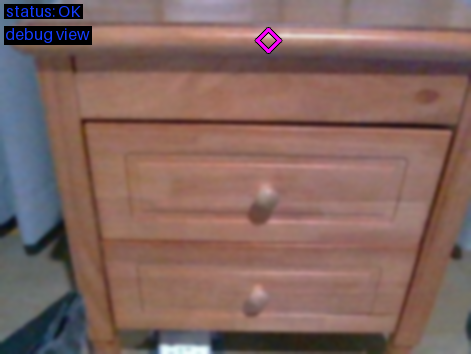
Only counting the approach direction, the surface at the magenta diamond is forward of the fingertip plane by 333 mm.
